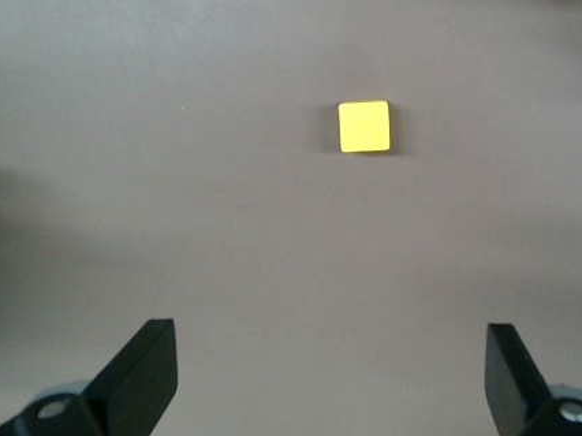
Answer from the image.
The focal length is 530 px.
Determine whether the yellow block is wider than 0.02 m. Yes or no? yes
How far from the camera would you say the yellow block is? (Unit: meters) No need to be exact. Judging by eye, the yellow block is 0.53 m from the camera.
